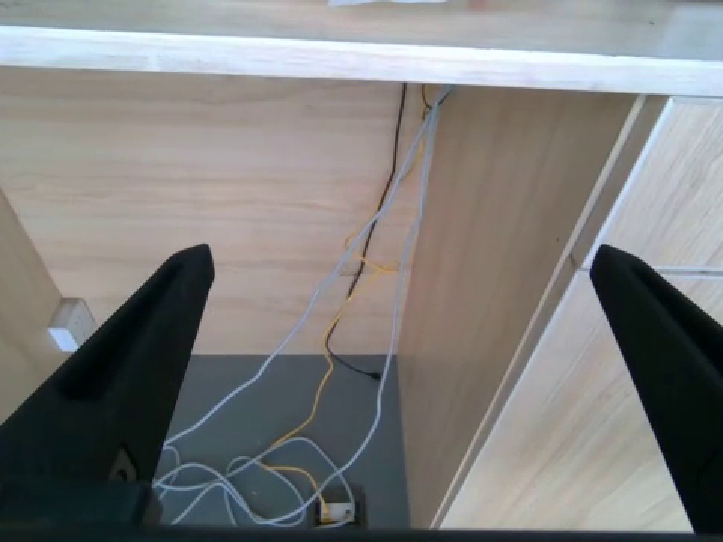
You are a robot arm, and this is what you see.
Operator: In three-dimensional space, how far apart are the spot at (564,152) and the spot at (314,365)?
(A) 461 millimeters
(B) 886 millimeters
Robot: (B)
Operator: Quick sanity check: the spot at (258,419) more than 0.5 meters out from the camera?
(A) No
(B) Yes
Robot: (B)
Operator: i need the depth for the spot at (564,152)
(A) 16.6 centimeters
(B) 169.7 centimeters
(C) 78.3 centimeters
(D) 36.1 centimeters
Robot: (D)
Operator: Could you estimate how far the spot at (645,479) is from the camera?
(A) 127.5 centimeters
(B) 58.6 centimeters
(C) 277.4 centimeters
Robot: (B)
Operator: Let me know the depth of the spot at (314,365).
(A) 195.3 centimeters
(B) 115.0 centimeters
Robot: (B)
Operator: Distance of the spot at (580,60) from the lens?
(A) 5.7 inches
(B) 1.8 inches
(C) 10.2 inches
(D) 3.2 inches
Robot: (C)
